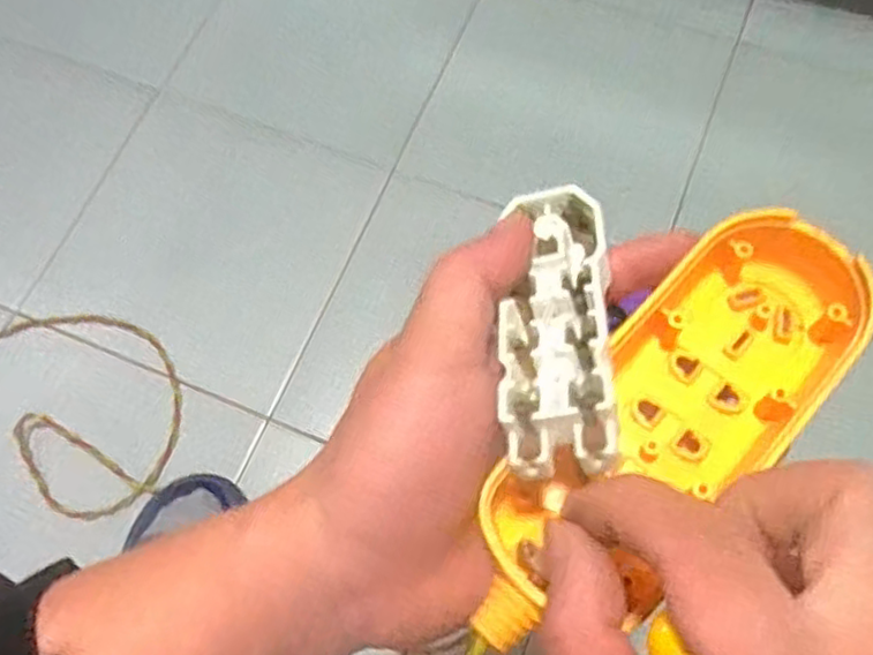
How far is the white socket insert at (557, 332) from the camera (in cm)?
23.0
